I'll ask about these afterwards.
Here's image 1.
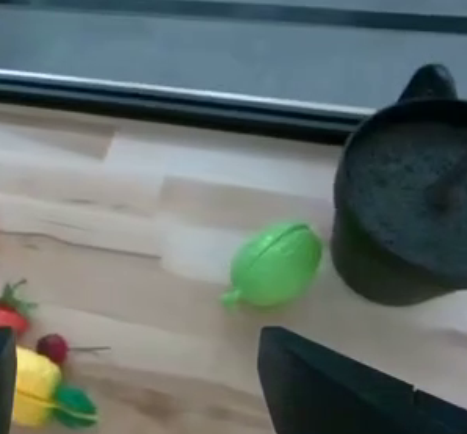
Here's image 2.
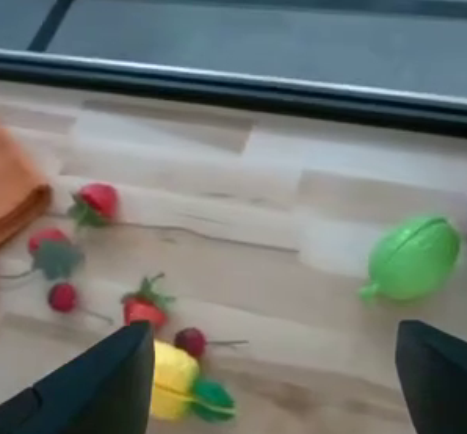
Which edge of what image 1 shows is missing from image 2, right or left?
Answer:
right
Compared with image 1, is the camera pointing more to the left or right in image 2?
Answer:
left
